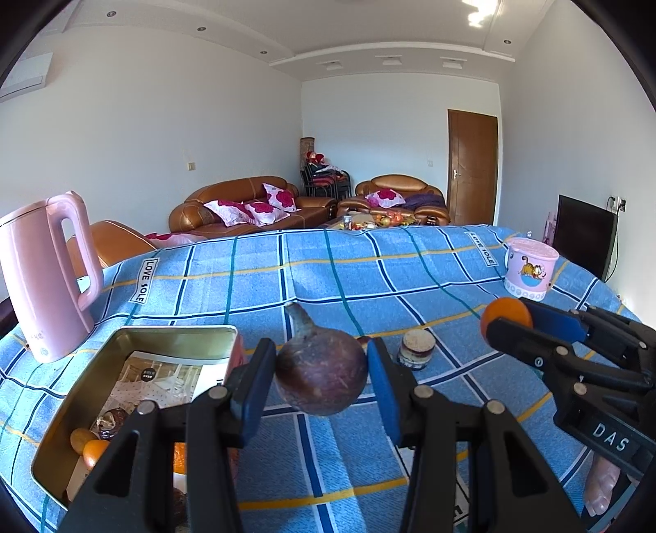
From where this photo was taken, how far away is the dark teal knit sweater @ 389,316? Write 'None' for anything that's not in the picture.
None
Report the depth value at the open metal tin @ 172,333. Write 'None' for anything that's not in the picture.
The open metal tin @ 172,333 sits about 21.0 cm away.
Where in the image do you see a small jar, and how far from the camera (in cm)? Write 'None' for anything that's not in the picture.
415,349, 20.5 cm
Point to a dull purple-brown round fruit. Write 'None' for anything that's not in the picture.
321,379
Please tell me the depth of the point at 438,212 as seen from the camera.
Roughly 294.4 cm.
Locate the blue checked worktop and estimate the distance from the camera (cm). Write 'None' for anything that's not in the picture.
312,271, 36.3 cm
